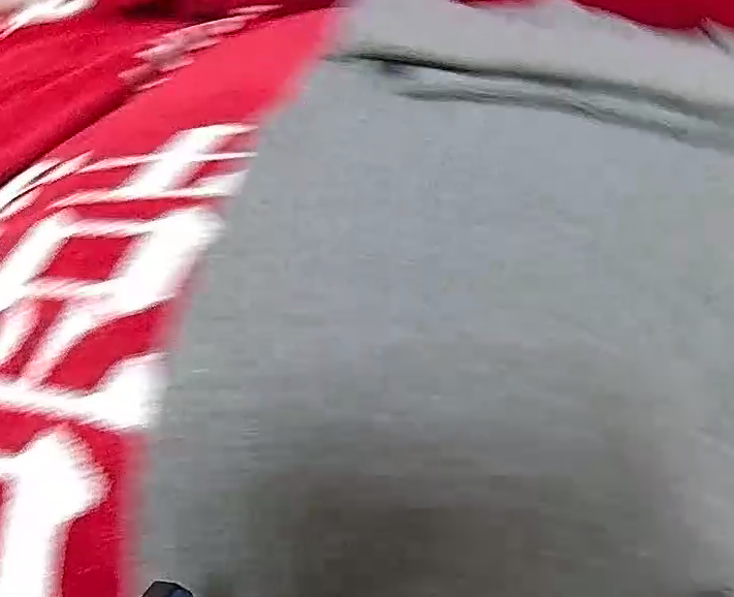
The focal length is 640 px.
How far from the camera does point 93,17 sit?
0.506 meters

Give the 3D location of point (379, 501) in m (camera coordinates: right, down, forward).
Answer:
(0.002, 0.041, 0.126)

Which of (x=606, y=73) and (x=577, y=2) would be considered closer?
(x=606, y=73)

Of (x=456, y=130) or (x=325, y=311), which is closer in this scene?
(x=325, y=311)

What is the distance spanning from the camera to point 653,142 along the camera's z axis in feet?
0.748

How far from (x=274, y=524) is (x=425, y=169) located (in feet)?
0.418

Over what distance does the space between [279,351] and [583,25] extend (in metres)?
0.352

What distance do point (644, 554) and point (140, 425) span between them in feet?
0.394

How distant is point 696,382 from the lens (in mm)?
141

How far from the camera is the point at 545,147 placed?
0.723 feet

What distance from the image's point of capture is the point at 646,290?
0.539ft

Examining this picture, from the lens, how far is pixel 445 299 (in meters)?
0.164

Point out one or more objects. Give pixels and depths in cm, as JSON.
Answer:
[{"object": "grey garment", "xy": [612, 371], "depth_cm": 14.5}]

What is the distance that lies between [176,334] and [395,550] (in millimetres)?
84

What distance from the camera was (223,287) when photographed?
0.175 m

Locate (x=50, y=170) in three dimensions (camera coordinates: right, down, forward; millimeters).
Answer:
(-149, -64, 268)

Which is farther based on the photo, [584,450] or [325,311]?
[325,311]

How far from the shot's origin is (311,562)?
0.118m
